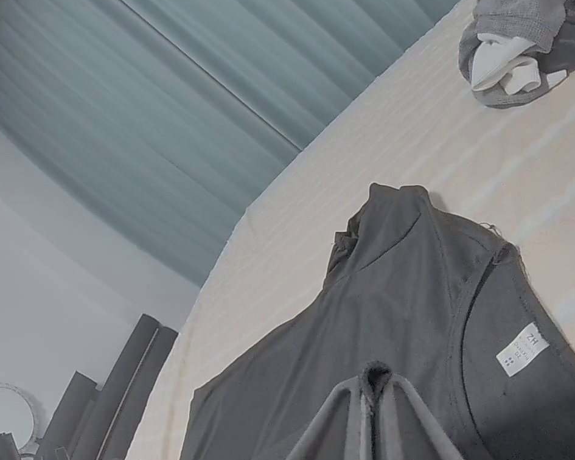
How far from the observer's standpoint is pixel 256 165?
1.90 metres

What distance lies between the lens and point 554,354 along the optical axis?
13.2 centimetres

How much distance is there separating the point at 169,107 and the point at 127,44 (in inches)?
17.67

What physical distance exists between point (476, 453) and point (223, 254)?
4.362 feet

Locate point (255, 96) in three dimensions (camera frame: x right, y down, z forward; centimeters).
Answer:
(-19.2, -70.6, 163.2)

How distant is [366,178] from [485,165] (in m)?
0.27

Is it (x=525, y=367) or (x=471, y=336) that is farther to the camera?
(x=471, y=336)

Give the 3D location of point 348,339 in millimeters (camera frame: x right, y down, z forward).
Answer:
(59, 113, 311)

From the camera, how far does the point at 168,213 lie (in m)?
2.32

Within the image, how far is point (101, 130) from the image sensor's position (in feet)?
6.55

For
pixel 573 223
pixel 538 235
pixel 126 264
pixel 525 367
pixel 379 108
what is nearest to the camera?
pixel 525 367

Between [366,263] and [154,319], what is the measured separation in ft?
8.01

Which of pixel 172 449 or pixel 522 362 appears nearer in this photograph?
pixel 522 362

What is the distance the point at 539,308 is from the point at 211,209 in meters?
2.17

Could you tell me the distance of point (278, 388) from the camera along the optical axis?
36.8cm

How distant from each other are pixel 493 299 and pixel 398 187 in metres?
0.26

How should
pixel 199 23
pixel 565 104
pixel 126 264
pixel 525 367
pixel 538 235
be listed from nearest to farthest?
pixel 525 367, pixel 538 235, pixel 565 104, pixel 199 23, pixel 126 264

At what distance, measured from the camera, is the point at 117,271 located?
2443 millimetres

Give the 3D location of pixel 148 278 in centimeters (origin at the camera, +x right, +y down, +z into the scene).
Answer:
(-114.9, 39.8, 256.3)

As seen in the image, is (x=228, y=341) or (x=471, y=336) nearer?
(x=471, y=336)

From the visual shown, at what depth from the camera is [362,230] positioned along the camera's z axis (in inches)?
16.65

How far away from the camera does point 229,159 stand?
75.61 inches

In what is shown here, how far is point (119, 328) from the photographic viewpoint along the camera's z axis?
2.32m
